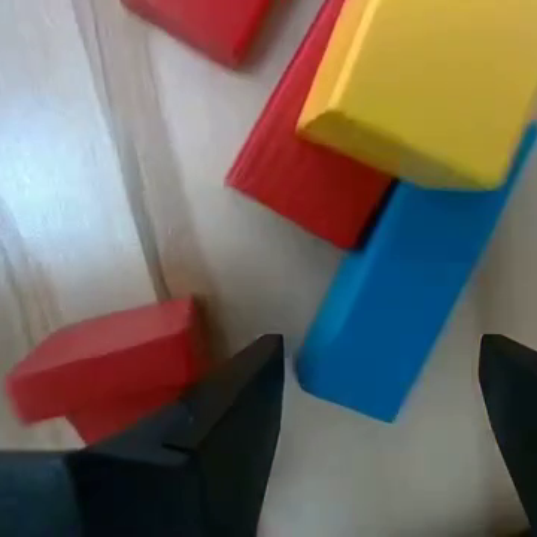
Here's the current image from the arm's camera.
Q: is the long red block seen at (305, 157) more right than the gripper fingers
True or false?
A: False
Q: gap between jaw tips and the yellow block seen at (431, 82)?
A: The yellow block seen at (431, 82) is 64 mm away.
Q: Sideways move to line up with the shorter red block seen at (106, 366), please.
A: Should be 47 mm to the left.
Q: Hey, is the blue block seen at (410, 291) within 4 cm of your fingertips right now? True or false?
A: True
